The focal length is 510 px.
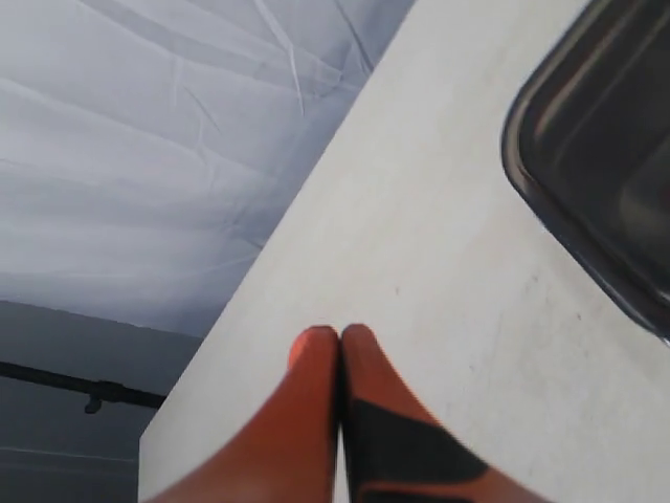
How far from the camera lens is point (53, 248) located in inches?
24.05

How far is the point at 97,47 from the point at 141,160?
0.126 m

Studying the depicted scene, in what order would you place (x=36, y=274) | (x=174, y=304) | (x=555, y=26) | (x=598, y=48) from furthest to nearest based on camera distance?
(x=174, y=304) → (x=36, y=274) → (x=555, y=26) → (x=598, y=48)

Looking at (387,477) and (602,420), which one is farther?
(602,420)

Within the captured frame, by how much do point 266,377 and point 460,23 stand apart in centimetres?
38.0

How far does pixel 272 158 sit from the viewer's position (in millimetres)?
631

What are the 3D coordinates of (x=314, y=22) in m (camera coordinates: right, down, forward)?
(-0.020, -0.220, 0.556)

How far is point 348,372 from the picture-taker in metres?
0.094

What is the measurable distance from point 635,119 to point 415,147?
20.8 centimetres

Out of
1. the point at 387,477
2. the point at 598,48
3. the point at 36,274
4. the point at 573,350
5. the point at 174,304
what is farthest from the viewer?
the point at 174,304

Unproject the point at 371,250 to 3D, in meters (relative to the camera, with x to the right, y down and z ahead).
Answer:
(0.033, 0.020, 0.450)

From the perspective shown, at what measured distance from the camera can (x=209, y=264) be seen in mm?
699

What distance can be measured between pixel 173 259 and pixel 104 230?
0.308 feet

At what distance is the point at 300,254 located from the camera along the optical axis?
0.549m

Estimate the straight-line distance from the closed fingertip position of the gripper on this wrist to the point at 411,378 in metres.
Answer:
0.257

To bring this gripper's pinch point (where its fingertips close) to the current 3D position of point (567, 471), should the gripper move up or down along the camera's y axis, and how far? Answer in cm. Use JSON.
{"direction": "down", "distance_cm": 8.8}

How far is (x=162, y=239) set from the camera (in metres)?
0.650

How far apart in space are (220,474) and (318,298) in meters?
0.429

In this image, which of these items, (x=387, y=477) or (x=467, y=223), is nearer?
(x=387, y=477)

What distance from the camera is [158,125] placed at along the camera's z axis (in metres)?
0.563

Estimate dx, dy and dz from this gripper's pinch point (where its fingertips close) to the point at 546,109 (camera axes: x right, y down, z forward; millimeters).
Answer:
(102, -89, 133)

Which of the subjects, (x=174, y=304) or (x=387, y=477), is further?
(x=174, y=304)

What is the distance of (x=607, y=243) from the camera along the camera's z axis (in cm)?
21.2

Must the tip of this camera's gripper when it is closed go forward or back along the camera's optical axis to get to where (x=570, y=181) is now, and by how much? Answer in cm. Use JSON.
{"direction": "forward", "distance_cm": 12.5}

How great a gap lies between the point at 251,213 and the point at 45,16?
0.305m

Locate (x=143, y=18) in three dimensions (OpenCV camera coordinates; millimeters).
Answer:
(-183, -203, 503)

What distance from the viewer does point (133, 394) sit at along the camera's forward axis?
765mm
